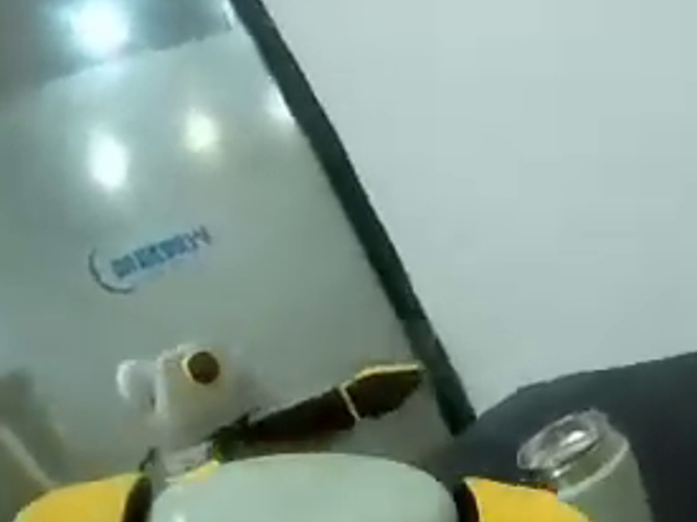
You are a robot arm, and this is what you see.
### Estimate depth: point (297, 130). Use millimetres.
The camera is 1161 mm from point (297, 130).

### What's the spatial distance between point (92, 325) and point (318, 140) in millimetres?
The distance is about 613 mm.

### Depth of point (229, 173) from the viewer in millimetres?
It's 1075 mm away.

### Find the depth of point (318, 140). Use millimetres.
Its depth is about 1153 mm.

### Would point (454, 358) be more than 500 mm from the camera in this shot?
Yep

